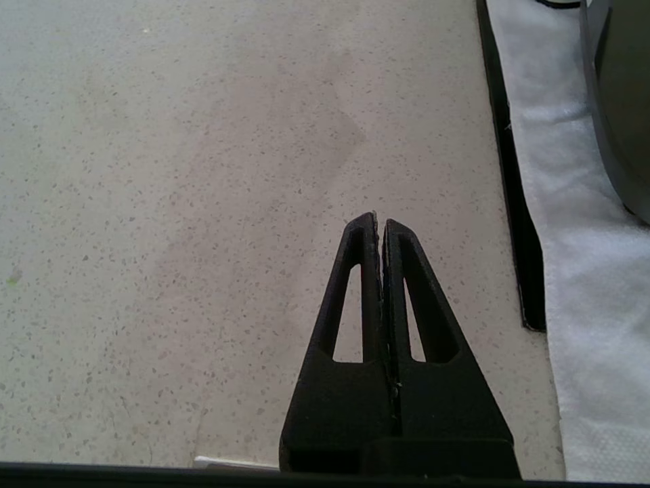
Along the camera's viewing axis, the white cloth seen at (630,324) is 30.7cm out.
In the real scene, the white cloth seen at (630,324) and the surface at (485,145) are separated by 19.6cm, point to point.
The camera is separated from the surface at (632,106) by 29.1cm.
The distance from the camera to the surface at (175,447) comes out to 27.2cm.
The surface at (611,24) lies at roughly 31.1cm from the camera.
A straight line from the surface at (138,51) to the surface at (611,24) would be 45.2cm long.
